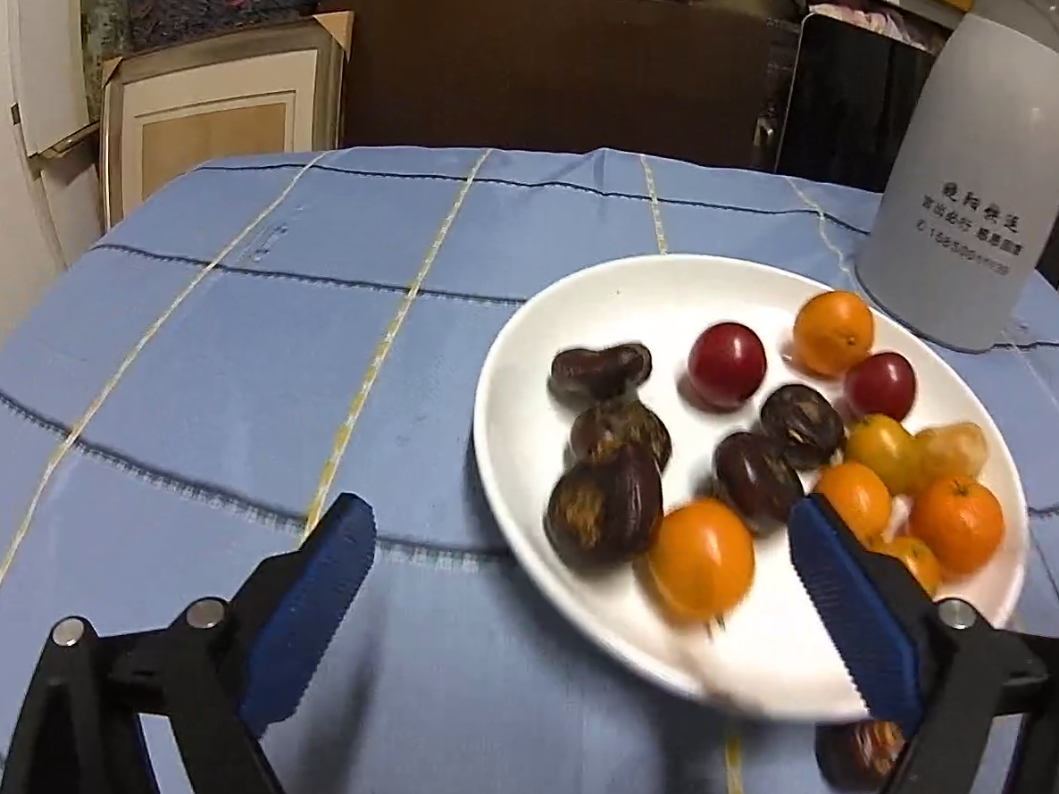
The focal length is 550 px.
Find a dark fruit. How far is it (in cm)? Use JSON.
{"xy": [605, 507], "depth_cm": 16.5}
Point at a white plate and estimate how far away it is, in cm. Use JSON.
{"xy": [774, 661], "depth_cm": 15.9}
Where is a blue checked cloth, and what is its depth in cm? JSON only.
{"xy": [477, 765], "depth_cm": 13.2}
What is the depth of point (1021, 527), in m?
0.174
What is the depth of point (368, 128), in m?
0.966
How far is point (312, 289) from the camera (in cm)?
31.0
